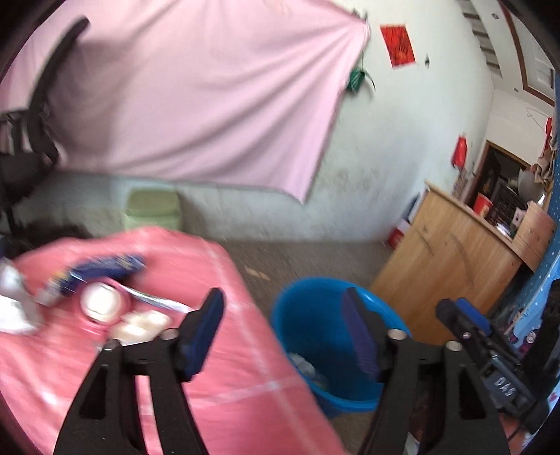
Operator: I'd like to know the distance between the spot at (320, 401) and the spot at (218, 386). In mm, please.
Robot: 130 millimetres.
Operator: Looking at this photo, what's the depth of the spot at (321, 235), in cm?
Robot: 148.4 centimetres.
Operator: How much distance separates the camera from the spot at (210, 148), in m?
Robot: 0.818 metres.
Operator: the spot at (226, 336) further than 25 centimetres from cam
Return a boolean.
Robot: False
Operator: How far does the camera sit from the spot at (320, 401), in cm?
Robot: 18.9 centimetres.
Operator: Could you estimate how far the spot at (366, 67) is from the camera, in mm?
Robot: 859 millimetres.
